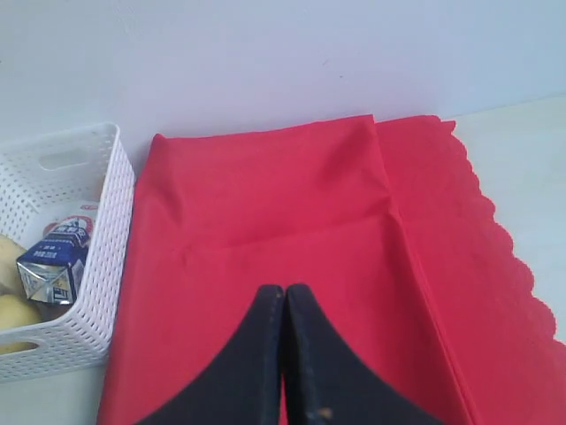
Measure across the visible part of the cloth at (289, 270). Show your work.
True span ≈ 33.4 cm
Opposite edges: (125, 270), (528, 270)
Span in pixels = 528 - 125 = 403 px
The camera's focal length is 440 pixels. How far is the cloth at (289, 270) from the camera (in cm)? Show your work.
Distance from the camera = focal length · true span / span in pixels = 440 · 33.4 / 403 = 36.5 cm
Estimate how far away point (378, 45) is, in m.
0.409
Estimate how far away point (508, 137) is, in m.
0.449
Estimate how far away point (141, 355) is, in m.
0.337
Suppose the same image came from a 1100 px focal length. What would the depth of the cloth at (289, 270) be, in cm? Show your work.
Distance from the camera = focal length · true span / span in pixels = 1100 · 33.4 / 403 = 91.2 cm
